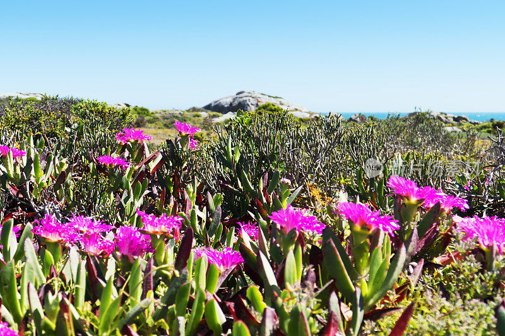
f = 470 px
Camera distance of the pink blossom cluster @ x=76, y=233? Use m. 0.647 m
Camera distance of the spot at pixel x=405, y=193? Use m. 0.649 m
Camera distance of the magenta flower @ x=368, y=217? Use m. 0.616 m
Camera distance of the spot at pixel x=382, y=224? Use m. 0.615 m
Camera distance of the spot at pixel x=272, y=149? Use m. 0.926 m
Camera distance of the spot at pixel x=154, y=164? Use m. 0.893 m
